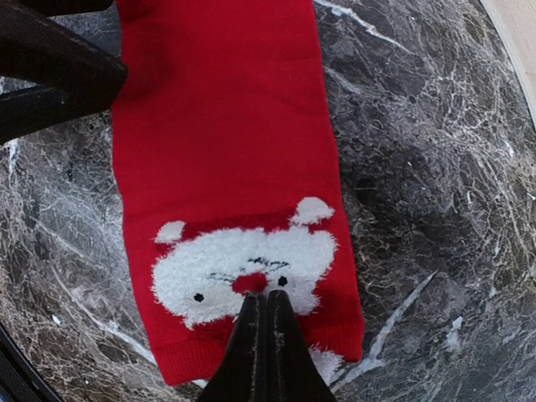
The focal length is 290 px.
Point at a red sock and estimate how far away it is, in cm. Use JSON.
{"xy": [222, 126], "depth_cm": 9.5}
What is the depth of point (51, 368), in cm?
10.2
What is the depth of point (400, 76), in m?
0.10
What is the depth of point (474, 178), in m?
0.10
